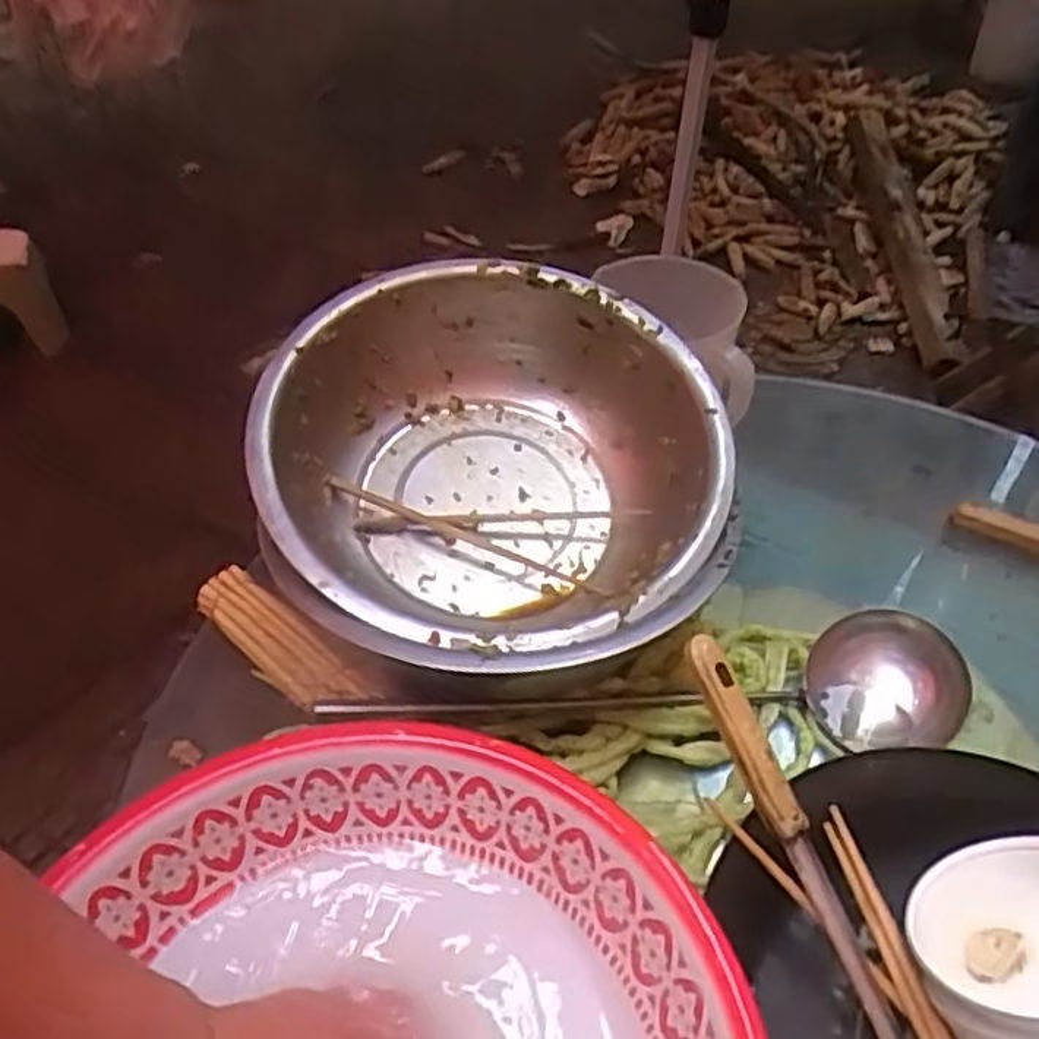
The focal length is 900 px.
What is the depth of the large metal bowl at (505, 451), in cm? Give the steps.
Edges: (244, 467), (736, 467)
Physical size ≈ 37.9 cm
Size in the image = 736 - 244 = 492 px
Distance from the camera = focal length · physical size / size in the image = 900 · 37.9 / 492 = 69.3 cm
